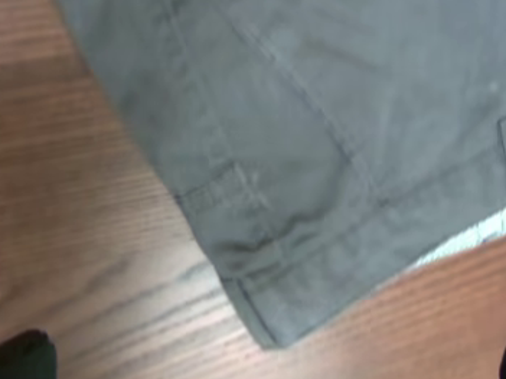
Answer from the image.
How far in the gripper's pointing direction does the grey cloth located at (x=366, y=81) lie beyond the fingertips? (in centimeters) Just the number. 14
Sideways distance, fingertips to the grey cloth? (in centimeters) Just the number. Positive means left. -4
